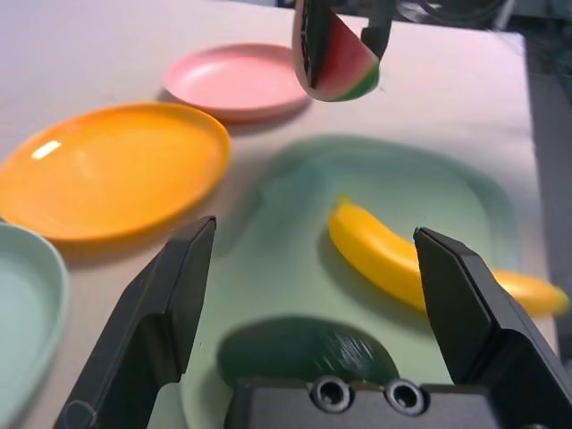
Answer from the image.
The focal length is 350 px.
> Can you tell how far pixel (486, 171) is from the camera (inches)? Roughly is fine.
13 inches.
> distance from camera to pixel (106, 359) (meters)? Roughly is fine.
0.07 meters.
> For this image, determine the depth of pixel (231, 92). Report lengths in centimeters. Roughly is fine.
44 centimeters.
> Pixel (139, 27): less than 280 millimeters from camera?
No.
